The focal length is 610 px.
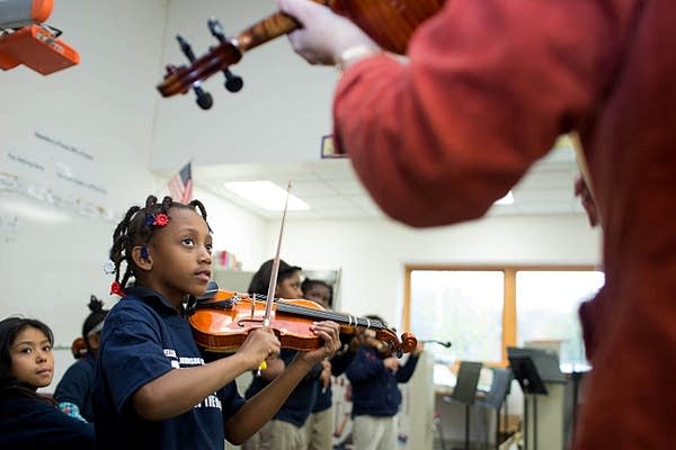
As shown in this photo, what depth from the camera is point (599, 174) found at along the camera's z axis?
53 cm

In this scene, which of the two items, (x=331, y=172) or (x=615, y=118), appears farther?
(x=331, y=172)

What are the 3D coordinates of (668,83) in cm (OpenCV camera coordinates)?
(25, -11, 46)

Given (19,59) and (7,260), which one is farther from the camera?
(7,260)

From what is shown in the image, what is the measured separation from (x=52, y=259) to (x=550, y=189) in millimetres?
4478

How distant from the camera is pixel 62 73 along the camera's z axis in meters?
4.49

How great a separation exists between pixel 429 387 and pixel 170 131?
10.8 feet

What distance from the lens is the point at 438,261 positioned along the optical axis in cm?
760

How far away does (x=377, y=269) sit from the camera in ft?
25.4

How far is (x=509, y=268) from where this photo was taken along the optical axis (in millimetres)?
7555

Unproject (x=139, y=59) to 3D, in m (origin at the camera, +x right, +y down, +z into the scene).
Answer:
(-1.71, -1.43, 5.27)

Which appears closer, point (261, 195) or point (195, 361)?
point (195, 361)

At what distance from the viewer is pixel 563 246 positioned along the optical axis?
711 centimetres

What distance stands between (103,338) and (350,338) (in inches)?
98.8

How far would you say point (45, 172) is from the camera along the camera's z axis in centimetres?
431

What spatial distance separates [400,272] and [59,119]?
4471mm

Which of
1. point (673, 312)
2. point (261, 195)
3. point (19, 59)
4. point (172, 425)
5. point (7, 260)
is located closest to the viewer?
point (673, 312)

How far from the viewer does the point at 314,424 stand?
13.2 feet

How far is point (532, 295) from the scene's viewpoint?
24.5 ft

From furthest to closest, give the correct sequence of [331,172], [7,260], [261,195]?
[261,195]
[331,172]
[7,260]

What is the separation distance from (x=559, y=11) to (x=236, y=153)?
4.94 m

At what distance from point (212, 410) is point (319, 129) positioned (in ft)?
12.6

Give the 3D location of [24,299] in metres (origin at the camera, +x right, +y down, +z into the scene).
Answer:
(-2.08, 0.50, 4.08)
